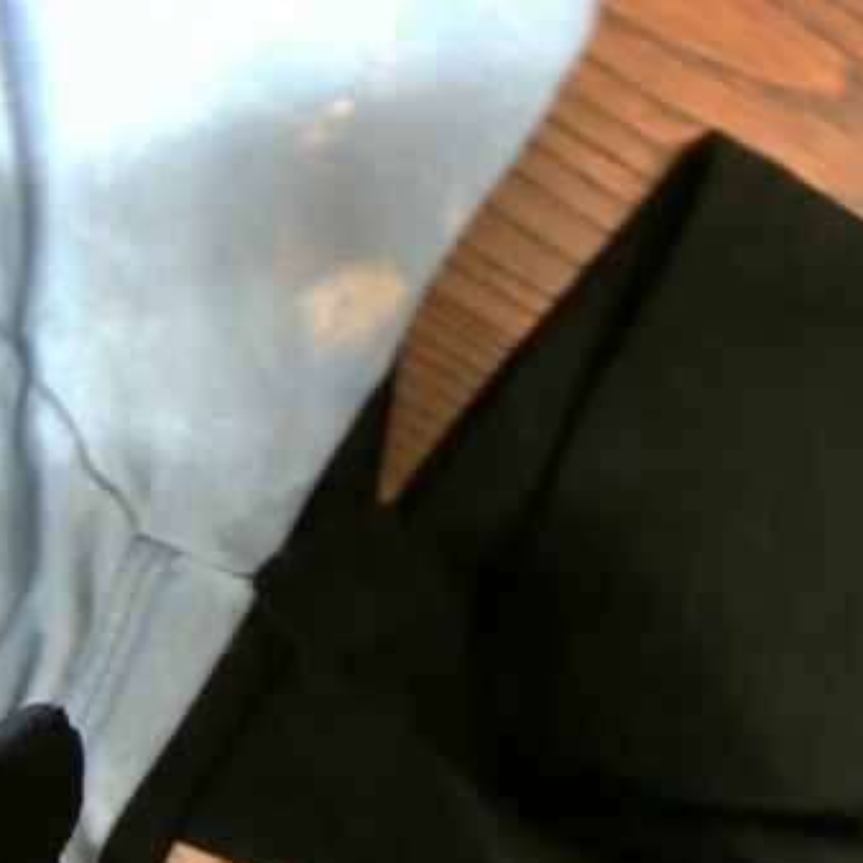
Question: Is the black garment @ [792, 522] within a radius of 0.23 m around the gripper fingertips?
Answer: yes

